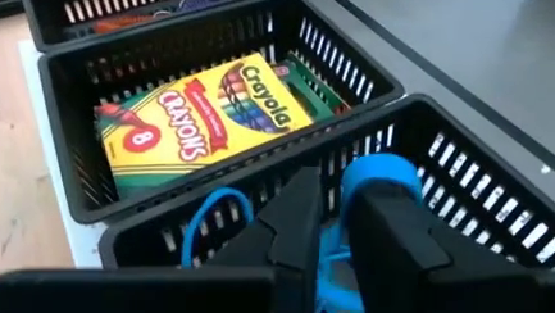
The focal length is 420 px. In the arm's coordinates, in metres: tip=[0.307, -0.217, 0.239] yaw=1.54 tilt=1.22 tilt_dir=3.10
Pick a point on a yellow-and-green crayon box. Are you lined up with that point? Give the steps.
Yellow-and-green crayon box: pixel (199, 123)
Where the gripper would land if it went straight down: below the image
Gap right in the image ~ -0.056 m
Gap up in the image ~ 0.083 m
Image right, in the arm's axes = (cos(yaw), sin(yaw)) = (cos(1.54), sin(1.54)) = (0.031, 1.000)
Image up, in the arm's axes = (-sin(yaw), cos(yaw)) = (-1.000, 0.031)
Move = gap right * image right + gap up * image up = -0.056 * (0.031, 1.000) + 0.083 * (-1.000, 0.031) = (-0.085, -0.053) m
Target = tip + move = (0.307, -0.217) + (-0.085, -0.053) = (0.222, -0.270) m
Length of the move = sqrt((-0.085)**2 + (-0.053)**2) = 0.100 m
Lined up (within 0.02 m)? 0.100 >= 0.02, so no
